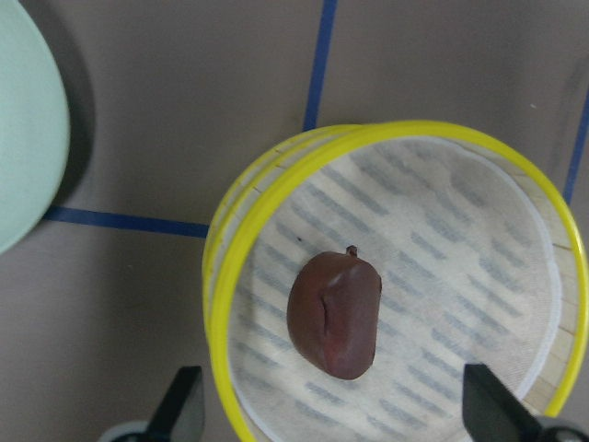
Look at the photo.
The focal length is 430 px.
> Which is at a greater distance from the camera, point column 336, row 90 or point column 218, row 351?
Point column 336, row 90.
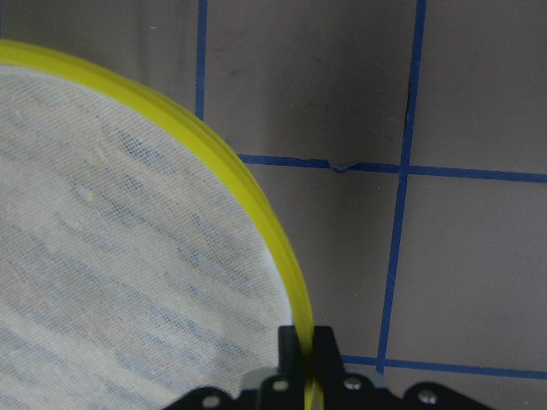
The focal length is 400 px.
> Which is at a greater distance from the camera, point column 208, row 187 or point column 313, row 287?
Point column 313, row 287.
